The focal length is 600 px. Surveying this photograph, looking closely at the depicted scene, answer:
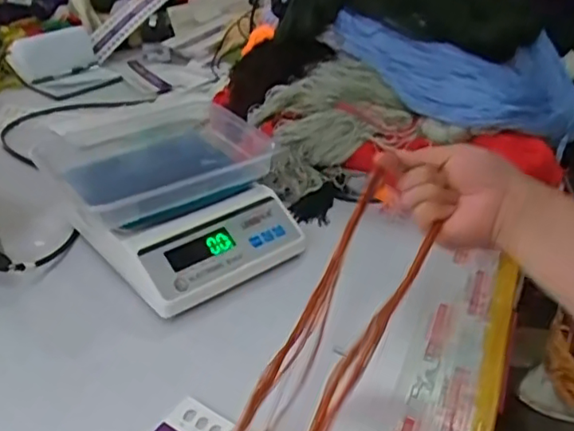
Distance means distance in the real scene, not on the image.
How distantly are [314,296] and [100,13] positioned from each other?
99.0 cm

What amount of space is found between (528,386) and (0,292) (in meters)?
1.07

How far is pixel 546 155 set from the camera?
72.0cm

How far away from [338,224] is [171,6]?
2.323 ft

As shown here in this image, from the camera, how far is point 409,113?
0.77 metres

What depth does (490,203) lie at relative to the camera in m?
0.47

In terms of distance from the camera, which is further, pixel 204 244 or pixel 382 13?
pixel 382 13

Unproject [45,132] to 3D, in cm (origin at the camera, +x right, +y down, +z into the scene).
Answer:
(-37.1, -12.8, 92.0)

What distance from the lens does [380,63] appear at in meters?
0.77

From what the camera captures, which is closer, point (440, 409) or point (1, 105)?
point (440, 409)

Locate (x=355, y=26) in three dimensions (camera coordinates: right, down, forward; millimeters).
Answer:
(91, -251, 797)

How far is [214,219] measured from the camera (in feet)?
2.15

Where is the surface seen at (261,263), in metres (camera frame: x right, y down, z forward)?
(-0.028, 0.052, 0.643)

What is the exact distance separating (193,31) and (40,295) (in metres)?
0.80

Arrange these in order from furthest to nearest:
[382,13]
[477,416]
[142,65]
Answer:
[142,65] → [382,13] → [477,416]

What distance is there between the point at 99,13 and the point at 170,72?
0.23 m

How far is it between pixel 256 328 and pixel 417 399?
17.3 cm

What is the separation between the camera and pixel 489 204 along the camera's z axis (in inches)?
18.34

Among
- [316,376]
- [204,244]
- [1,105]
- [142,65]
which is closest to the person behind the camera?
[316,376]

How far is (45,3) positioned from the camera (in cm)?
124.2

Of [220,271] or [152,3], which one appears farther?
[152,3]

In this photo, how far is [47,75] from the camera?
1.09 m

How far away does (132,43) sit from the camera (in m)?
1.22
